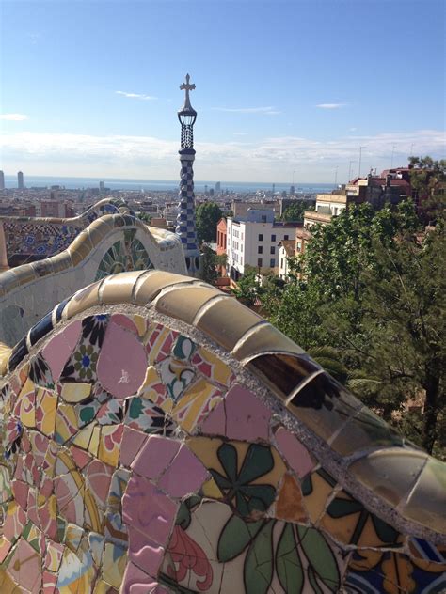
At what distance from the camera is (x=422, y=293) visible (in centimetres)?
745

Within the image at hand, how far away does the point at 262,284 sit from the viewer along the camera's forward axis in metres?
24.7

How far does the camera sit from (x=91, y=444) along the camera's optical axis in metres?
2.26

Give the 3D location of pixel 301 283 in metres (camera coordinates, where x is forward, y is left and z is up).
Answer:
(14.30, -2.18, 0.38)

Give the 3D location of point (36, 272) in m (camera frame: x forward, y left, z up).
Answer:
(5.23, 1.90, 0.25)

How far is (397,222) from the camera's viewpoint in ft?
46.8

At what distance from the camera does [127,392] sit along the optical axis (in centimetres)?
211

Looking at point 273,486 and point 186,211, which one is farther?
point 186,211

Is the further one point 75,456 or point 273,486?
point 75,456

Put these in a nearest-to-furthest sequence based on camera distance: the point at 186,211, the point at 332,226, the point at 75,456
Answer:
the point at 75,456, the point at 332,226, the point at 186,211

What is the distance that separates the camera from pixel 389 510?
5.21 ft

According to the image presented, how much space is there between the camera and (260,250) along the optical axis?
114ft

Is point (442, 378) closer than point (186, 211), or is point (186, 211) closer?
point (442, 378)

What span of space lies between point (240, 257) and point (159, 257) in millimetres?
27843

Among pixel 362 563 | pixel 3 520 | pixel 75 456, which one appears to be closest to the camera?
pixel 362 563

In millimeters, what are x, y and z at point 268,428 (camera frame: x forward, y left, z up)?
(1763, -156, -449)

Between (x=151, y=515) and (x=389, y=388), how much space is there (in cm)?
542

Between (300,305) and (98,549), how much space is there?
8.63 metres

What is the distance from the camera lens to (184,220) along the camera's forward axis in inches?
805

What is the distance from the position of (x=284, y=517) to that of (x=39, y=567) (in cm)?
146

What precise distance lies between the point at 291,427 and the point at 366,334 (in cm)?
735

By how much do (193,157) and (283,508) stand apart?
1944 centimetres

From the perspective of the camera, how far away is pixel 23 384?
2561 millimetres
